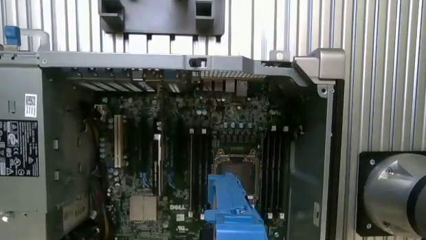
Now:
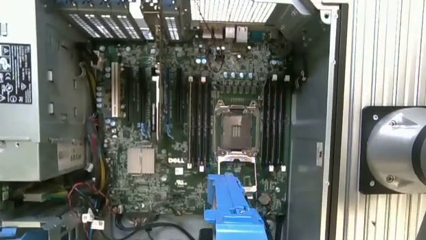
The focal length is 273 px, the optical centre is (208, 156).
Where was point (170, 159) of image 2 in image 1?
[171, 206]
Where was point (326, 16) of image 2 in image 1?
[323, 91]
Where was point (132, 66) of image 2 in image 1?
[134, 117]
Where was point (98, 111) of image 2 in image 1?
[101, 161]
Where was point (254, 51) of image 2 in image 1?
[254, 101]
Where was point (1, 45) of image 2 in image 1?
[9, 122]
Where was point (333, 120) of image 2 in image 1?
[329, 187]
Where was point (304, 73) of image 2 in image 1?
[302, 128]
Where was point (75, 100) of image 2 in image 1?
[80, 157]
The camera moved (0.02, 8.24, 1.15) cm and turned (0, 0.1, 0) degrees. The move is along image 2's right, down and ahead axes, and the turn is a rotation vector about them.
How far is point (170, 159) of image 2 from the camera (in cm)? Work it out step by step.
Match in image 1: (171, 206)
Lens distortion: small
Corrected for the turn = (171, 206) rotated by (0, -0.1, 0) degrees = (171, 206)
Parallax in y = 206 - 159 = 47 px
Pixels from centre = 206 - 156 = 50 px
Depth = (focal length × move down - pixels from centre × move ahead) / parallax = (273 × 8.24 - 50 × 1.15) / 47 = (2249.52 - 57.5) / 47 = 2192.02 / 47 = 46.6 cm
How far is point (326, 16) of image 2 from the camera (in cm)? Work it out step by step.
Match in image 1: (323, 91)
Lens distortion: small
Corrected for the turn = (323, 91) rotated by (0, -0.1, 0) degrees = (322, 91)
Parallax in y = 91 - 16 = 75 px
Pixels from centre = 91 - 156 = -65 px
Depth = (focal length × move down - pixels from centre × move ahead) / parallax = (273 × 8.24 - (-65) × 1.15) / 75 = (2249.52 - (-74.75)) / 75 = 2324.27 / 75 = 31.0 cm
